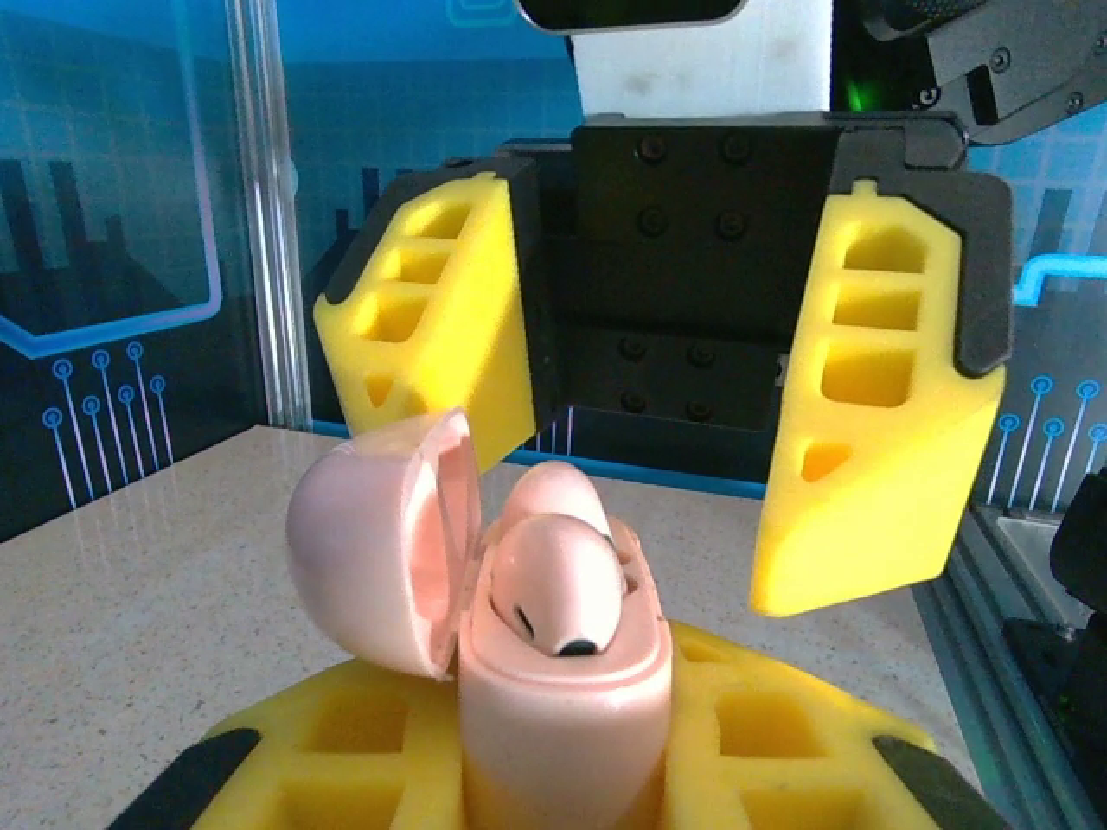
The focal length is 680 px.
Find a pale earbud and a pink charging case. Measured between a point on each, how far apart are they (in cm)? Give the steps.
Pale earbud: pixel (556, 566), depth ≈ 6.2 cm
Pink charging case: pixel (563, 734), depth ≈ 5.5 cm
Offset in the image plane ≈ 1.2 cm
Depth offset = 6.2 - 5.5 = 0.7 cm
Distance = sqrt(offset in the image plane^2 + depth offset^2) = sqrt(1.2^2 + 0.7^2) = 1.4 cm
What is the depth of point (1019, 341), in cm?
59.9
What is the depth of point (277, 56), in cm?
72.8
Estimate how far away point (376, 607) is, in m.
0.060
